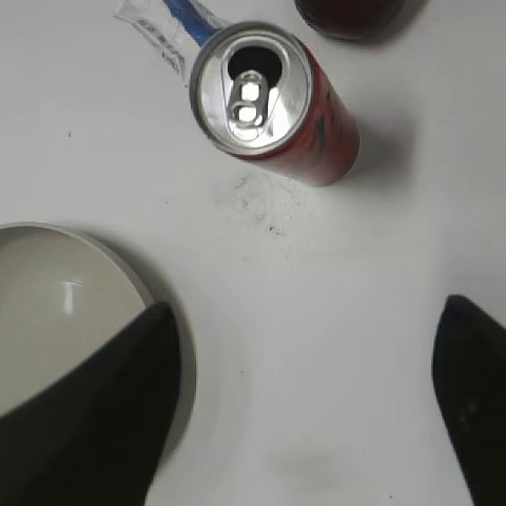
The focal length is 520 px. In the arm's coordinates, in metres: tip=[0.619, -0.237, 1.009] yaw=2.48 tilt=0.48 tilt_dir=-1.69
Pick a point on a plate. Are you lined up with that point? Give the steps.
Plate: at (54, 294)
Going straight down, the gripper lands at: (390, 267)
Offset right in the image ≈ -0.247 m
Offset up in the image ≈ -0.024 m
Image right, in the arm's axes = (cos(yaw), sin(yaw)) = (cos(2.48), sin(2.48)) = (-0.789, 0.614)
Image up, in the arm's axes = (-sin(yaw), cos(yaw)) = (-0.614, -0.789)
Move = offset right × image right + offset up × image up = -0.247 × (-0.789, 0.614) + (-0.024) × (-0.614, -0.789) = (0.210, -0.133) m
Target = tip + move = (0.619, -0.237) + (0.210, -0.133) = (0.829, -0.370) m
Length of the move = √(0.210² + (-0.133)²) = 0.249 m
Lined up (within 0.02 m)? 0.249 ≥ 0.02, so no
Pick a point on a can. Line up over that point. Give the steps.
Can: at (267, 105)
Going straight down, the gripper lands at: (390, 267)
Offset right in the image ≈ -0.038 m
Offset up in the image ≈ 0.076 m
Image right, in the arm's axes = (cos(yaw), sin(yaw)) = (cos(2.48), sin(2.48)) = (-0.789, 0.614)
Image up, in the arm's axes = (-sin(yaw), cos(yaw)) = (-0.614, -0.789)
Move = offset right × image right + offset up × image up = -0.038 × (-0.789, 0.614) + 0.076 × (-0.614, -0.789) = (-0.017, -0.083) m
Target = tip + move = (0.619, -0.237) + (-0.017, -0.083) = (0.602, -0.320) m
Length of the move = √((-0.017)² + (-0.083)²) = 0.085 m
Lined up already (within 0.02 m)? 0.085 ≥ 0.02, so no
